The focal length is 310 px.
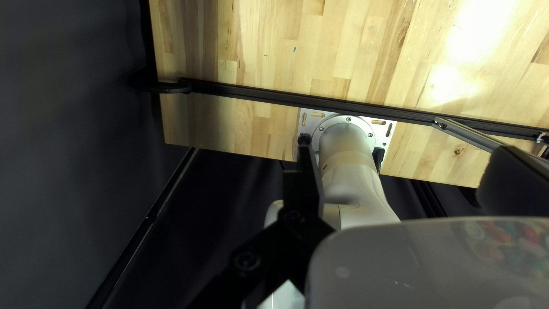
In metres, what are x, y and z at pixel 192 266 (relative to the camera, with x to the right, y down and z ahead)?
(-0.193, 0.254, 0.718)

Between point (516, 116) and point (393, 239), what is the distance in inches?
25.57

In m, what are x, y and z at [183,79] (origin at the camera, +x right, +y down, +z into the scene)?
(-0.175, -0.155, 0.586)

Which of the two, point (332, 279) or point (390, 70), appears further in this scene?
point (390, 70)

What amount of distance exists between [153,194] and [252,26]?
19.88 inches

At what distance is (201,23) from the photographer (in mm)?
530

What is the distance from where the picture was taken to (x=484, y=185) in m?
0.146

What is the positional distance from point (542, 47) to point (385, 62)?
24.4 centimetres

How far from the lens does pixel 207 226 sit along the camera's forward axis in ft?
2.617

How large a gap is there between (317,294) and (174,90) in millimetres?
543

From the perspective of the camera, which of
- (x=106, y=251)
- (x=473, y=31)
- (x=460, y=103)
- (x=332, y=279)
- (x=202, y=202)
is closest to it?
(x=332, y=279)

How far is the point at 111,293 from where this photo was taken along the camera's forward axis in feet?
2.069

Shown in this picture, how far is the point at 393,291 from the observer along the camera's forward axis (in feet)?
0.204

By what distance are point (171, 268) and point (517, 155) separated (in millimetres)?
721

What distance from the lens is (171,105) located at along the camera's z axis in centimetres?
62.5

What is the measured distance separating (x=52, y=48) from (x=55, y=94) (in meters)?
0.066

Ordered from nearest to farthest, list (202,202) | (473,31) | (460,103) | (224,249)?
(473,31)
(460,103)
(224,249)
(202,202)

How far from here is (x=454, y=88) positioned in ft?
1.782

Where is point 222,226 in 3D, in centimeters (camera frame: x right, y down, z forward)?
(-13.8, 17.8, 80.3)

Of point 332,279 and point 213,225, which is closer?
point 332,279

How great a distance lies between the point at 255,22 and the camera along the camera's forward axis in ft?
1.703

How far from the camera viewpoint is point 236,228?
31.68 inches

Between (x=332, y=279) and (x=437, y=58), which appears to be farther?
(x=437, y=58)
